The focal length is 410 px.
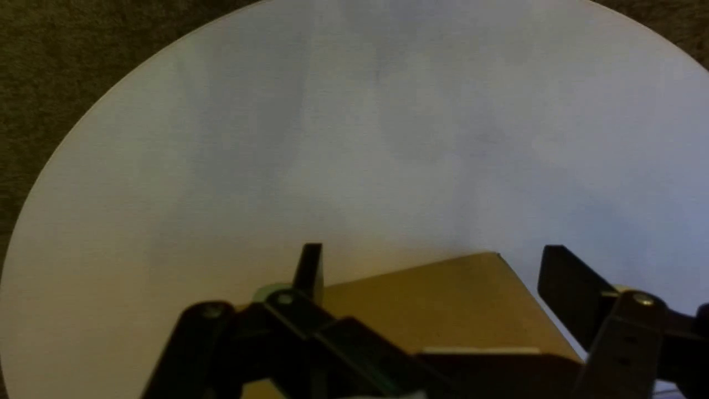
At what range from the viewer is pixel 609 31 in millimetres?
513

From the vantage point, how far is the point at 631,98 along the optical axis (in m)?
0.545

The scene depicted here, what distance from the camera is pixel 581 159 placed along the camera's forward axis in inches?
22.72

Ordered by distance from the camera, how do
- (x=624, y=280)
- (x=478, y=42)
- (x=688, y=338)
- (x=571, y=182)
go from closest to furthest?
(x=688, y=338) → (x=478, y=42) → (x=571, y=182) → (x=624, y=280)

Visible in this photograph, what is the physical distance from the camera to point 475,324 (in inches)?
18.90

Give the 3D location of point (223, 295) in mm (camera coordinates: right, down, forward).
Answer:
(-213, 151, 657)

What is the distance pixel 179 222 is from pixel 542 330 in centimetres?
50.6

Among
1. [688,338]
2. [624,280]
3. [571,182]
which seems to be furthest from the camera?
[624,280]

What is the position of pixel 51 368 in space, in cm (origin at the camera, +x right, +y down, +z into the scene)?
(-53.3, 29.4, 71.4)

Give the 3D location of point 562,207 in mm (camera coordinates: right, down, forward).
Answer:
(308, 9, 605)

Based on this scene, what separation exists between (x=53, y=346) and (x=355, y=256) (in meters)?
0.545

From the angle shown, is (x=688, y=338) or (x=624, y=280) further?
(x=624, y=280)

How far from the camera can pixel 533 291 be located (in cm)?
65.7

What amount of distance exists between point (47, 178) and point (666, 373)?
70.2 cm

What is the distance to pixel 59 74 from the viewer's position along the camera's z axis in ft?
3.827

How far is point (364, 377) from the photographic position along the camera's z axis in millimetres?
80

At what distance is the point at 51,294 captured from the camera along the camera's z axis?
0.655 metres

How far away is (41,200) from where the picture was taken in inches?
23.20

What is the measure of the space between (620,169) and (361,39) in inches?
16.14

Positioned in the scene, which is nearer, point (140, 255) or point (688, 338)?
point (688, 338)

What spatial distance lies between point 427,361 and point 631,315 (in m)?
0.057

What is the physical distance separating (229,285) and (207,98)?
0.294m
